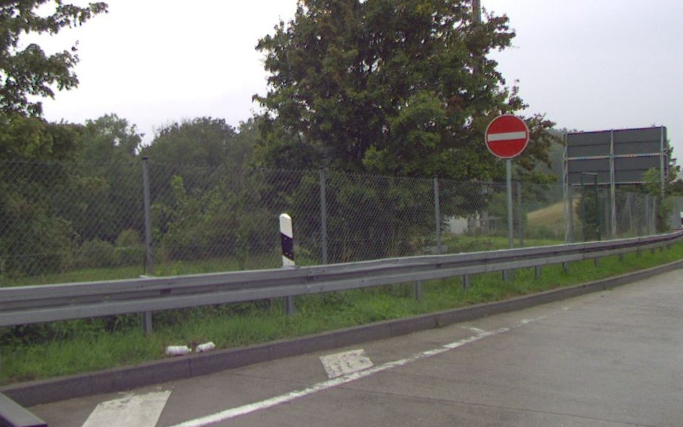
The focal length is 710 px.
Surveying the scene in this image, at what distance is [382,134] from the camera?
66.1ft

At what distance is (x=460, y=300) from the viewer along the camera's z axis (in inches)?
406

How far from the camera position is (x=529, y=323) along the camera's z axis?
964cm

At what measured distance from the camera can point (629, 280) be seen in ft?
48.6

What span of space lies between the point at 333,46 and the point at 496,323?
1001 cm

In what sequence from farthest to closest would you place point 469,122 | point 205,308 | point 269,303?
point 469,122 > point 269,303 > point 205,308

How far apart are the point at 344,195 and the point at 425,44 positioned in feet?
15.9

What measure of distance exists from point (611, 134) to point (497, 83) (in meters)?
21.3

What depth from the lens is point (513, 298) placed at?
11.1 metres

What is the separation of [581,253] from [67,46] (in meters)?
10.2

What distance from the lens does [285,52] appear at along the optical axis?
68.2 feet

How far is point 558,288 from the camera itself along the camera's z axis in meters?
12.4

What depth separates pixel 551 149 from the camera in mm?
21337

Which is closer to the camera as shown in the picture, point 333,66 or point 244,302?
point 244,302

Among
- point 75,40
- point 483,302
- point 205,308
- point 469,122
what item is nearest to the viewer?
point 205,308

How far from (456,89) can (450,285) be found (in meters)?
10.4

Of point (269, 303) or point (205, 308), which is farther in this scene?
point (269, 303)

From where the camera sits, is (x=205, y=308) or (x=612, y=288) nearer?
(x=205, y=308)

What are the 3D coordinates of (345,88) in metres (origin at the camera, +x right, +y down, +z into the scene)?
(0.08, -3.07, 18.55)

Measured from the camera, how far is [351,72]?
21.3m

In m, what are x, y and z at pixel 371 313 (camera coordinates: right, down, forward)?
(0.33, 1.17, 8.94)

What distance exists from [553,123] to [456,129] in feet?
8.18

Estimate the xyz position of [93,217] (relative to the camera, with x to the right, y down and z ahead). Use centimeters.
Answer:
(-2584, 46, 7180)
